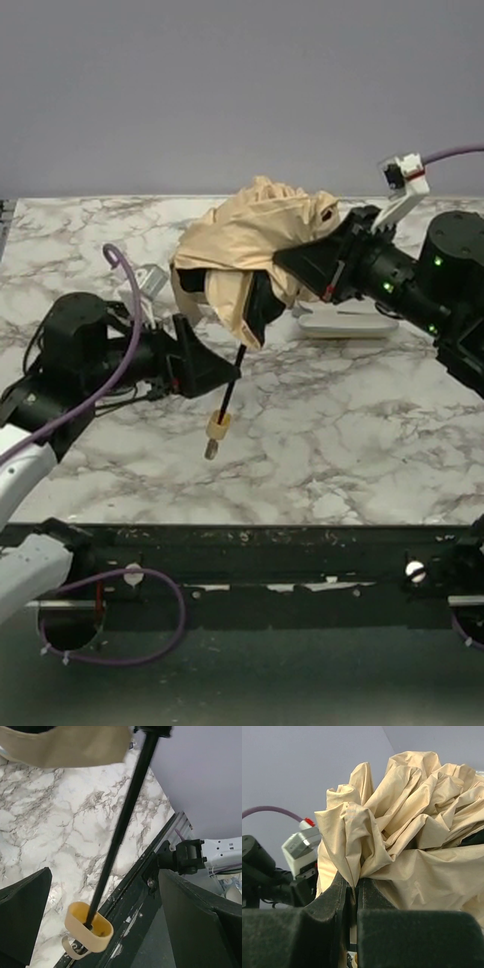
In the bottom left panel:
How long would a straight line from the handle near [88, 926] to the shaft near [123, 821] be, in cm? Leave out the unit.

11.8

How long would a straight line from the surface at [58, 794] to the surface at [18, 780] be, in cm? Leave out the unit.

8.4

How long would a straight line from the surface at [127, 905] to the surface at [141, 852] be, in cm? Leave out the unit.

16.4

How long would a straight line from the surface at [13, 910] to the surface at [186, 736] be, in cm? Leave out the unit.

74.3

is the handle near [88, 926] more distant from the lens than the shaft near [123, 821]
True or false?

True.

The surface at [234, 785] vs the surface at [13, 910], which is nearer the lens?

surface at [13, 910]

